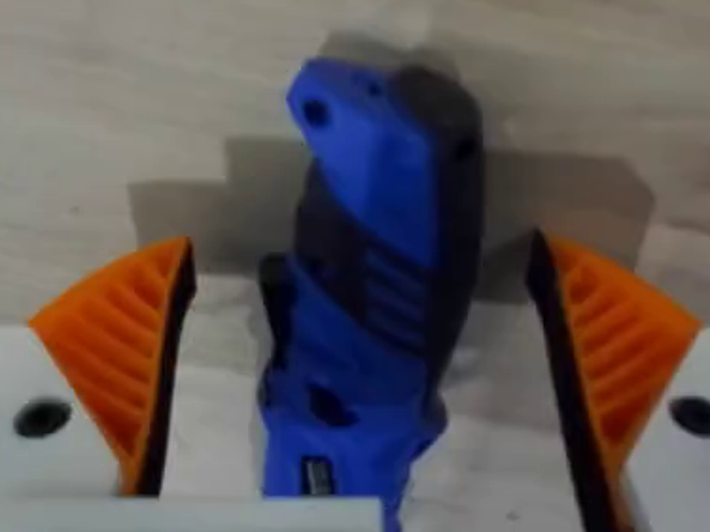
Give me the depth of point 203,266. Answer in mm. Roughly is fine.
Approx. 221 mm

Give me the depth of point 42,36. Answer in mm. Roughly is fine.
Approx. 180 mm

Give me the depth of point 591,6. Answer in mm. Roughly is fine.
Approx. 161 mm

Give me the depth of point 271,434. Answer in mm. Roughly is fine.
Approx. 225 mm

Give me the depth of point 489,332. Answer in mm. Roughly is fine.
Approx. 227 mm

Give me the depth of point 351,320. Answer in mm. Roughly is fine.
Approx. 200 mm

